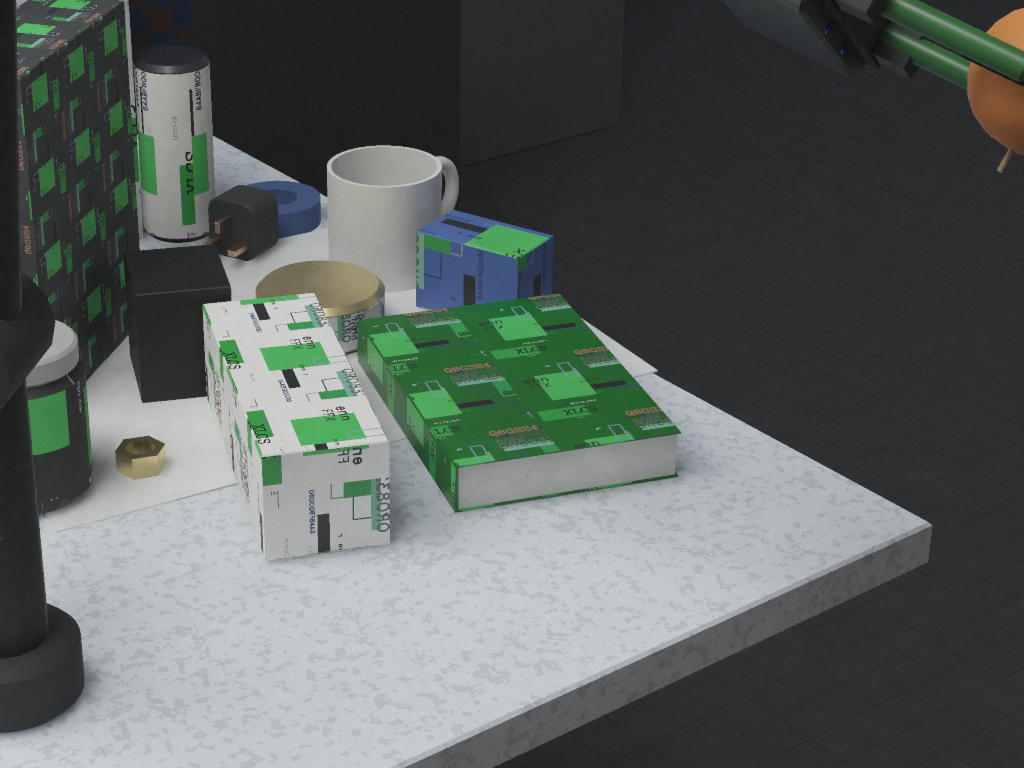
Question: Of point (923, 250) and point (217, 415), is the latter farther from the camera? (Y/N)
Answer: N

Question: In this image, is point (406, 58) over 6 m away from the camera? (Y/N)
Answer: N

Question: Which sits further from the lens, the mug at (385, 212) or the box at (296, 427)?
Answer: My answer is the mug.

